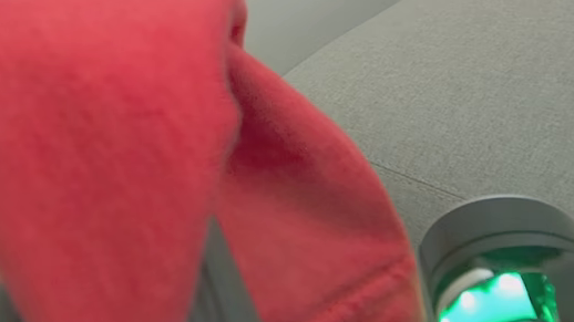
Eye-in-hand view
From where the picture was taken, the spot at <522, 74> is about 0.543 m away.
Measured from the camera, the spot at <377, 92> is 0.546 m away.
The z-distance from the camera to the spot at <268, 2> is 0.961 m.
Measured from the camera, the spot at <482, 164> is 0.467 m away.
In this photo, of the spot at <457, 188> and the spot at <376, 65>, the one closer to the camera is the spot at <457, 188>.
